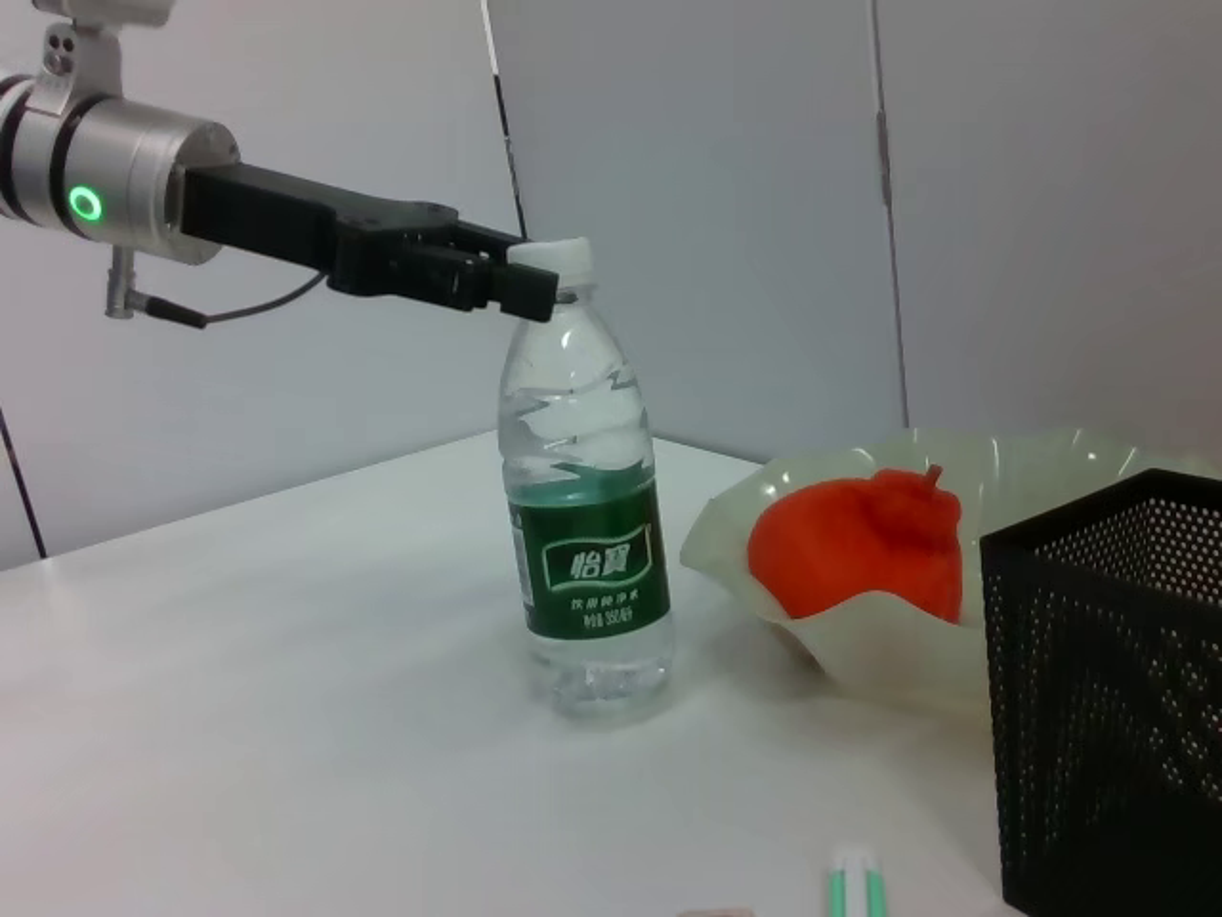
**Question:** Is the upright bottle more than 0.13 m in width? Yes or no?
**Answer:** no

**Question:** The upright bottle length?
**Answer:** approximately 0.181 m

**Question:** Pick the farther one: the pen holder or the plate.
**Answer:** the plate

